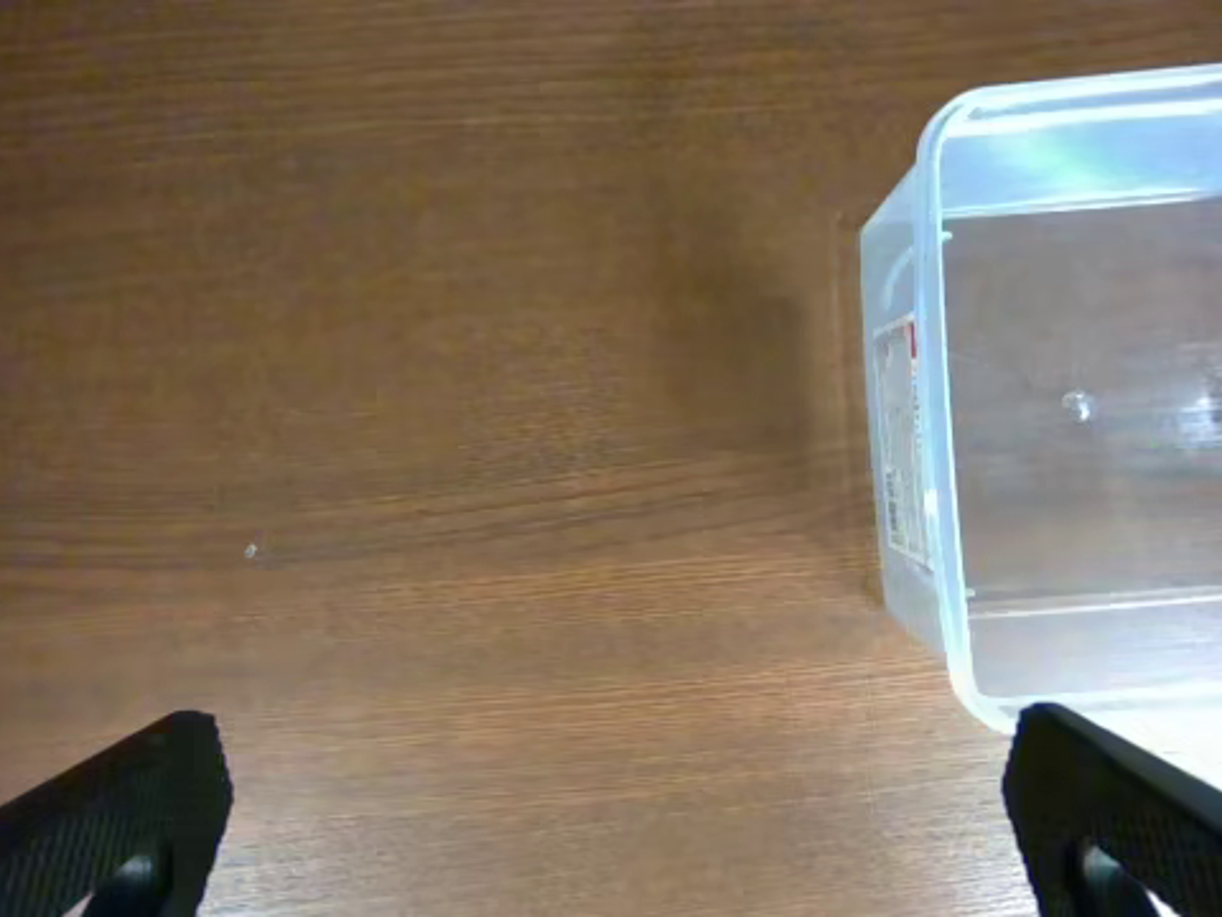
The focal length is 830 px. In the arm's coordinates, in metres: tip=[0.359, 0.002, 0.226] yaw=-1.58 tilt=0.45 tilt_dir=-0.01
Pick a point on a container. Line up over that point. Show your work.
Container: pixel (1149, 240)
Going straight down, the gripper lands at: (623, 544)
Gap right in the image ≈ 0.211 m
Gap up in the image ≈ 0.124 m
Image right, in the arm's axes = (cos(yaw), sin(yaw)) = (cos(-1.58), sin(-1.58)) = (-0.009, -1.000)
Image up, in the arm's axes = (-sin(yaw), cos(yaw)) = (1.000, -0.009)
Move = gap right × image right + gap up × image up = 0.211 × (-0.009, -1.000) + 0.124 × (1.000, -0.009) = (0.122, -0.212) m
Target = tip + move = (0.359, 0.002) + (0.122, -0.212) = (0.481, -0.210) m
Distance to move = √(0.122² + (-0.212)²) = 0.245 m
Lined up to begin with (within 0.02 m)? 0.245 ≥ 0.02, so no
